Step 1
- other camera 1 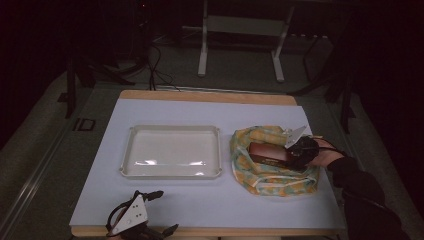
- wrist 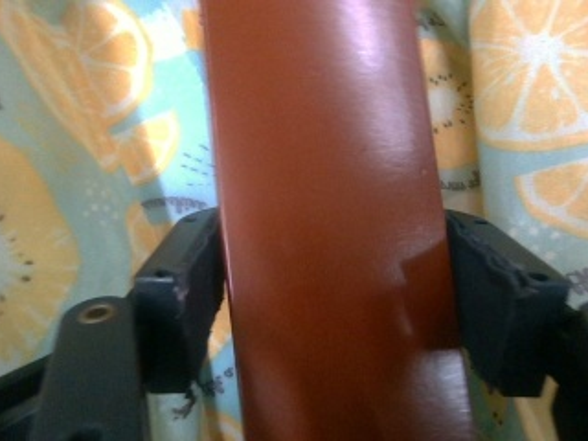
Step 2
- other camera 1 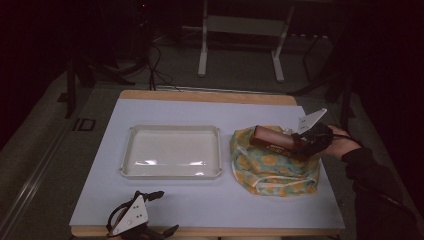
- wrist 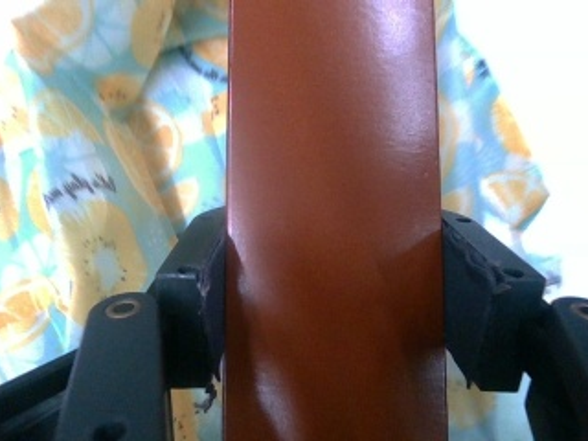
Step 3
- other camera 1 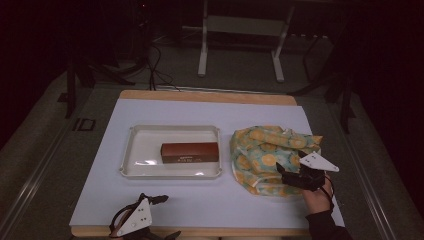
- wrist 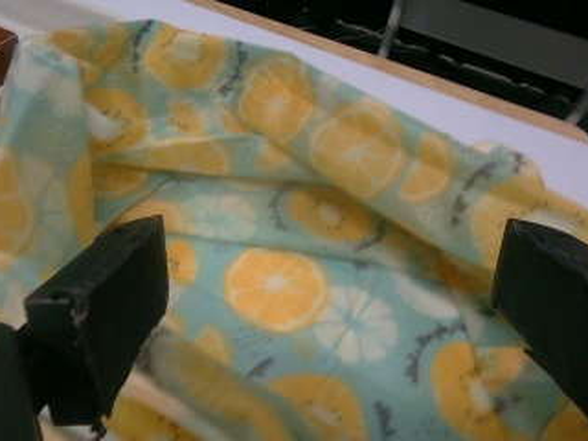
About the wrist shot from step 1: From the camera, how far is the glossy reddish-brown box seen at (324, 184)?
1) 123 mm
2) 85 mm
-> 2) 85 mm
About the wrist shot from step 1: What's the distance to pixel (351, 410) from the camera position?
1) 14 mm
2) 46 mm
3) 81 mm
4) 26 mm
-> 3) 81 mm
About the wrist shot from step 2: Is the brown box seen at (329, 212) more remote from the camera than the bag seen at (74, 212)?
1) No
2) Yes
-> 1) No
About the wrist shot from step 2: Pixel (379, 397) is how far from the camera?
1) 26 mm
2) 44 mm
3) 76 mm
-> 3) 76 mm
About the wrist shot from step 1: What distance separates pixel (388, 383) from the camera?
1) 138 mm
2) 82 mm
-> 2) 82 mm
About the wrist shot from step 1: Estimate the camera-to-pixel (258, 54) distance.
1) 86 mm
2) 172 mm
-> 1) 86 mm
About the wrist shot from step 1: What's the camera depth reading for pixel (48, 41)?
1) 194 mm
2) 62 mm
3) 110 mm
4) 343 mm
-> 3) 110 mm
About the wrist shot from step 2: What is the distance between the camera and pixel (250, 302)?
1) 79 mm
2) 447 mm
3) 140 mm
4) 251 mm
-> 1) 79 mm
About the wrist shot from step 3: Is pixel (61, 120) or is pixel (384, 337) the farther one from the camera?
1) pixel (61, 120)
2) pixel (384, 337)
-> 2) pixel (384, 337)
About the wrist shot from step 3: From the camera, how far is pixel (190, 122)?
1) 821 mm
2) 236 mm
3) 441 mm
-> 2) 236 mm
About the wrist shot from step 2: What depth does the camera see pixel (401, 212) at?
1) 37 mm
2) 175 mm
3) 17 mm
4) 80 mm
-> 4) 80 mm
